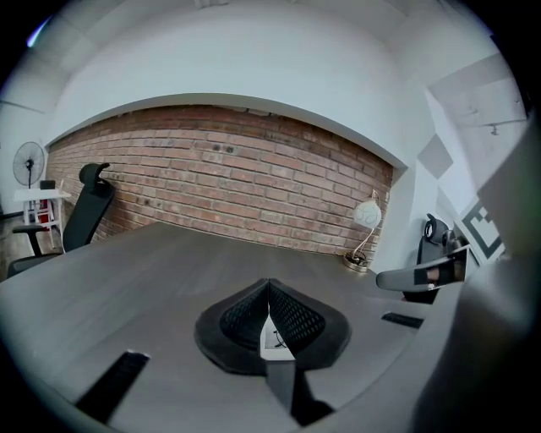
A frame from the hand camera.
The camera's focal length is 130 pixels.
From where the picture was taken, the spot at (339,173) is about 0.65 m away.
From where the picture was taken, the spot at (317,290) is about 0.36 m away.
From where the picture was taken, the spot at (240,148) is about 0.59 m away.
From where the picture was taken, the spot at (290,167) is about 0.62 m away.
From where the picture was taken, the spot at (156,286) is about 0.22 m away.
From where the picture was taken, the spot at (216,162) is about 0.59 m away.
